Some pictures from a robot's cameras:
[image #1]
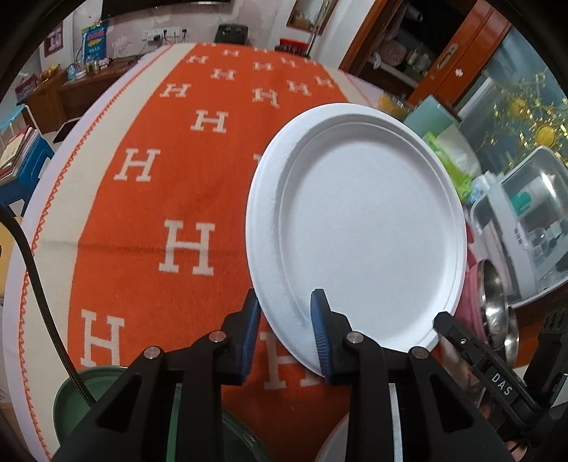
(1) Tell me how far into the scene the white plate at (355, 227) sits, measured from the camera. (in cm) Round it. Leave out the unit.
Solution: 16
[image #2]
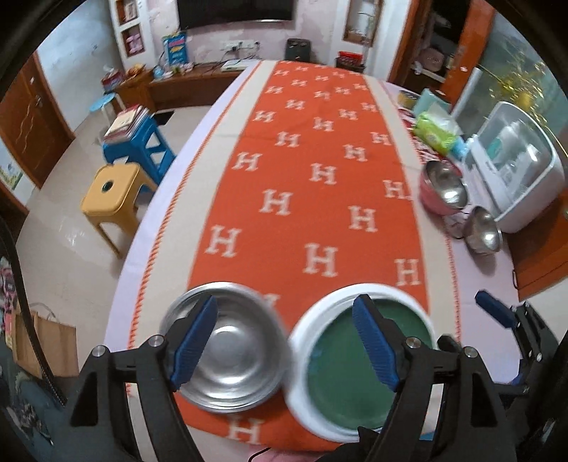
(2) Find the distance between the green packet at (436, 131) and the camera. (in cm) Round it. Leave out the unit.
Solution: 44
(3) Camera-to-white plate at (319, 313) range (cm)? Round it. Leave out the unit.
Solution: 26
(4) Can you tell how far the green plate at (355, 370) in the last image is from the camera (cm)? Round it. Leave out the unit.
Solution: 22
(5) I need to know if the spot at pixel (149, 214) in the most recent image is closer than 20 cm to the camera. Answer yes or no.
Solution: No
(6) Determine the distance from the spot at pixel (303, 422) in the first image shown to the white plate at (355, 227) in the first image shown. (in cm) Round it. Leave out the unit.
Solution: 16
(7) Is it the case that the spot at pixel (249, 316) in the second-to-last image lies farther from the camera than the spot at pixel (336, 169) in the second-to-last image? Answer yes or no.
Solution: No
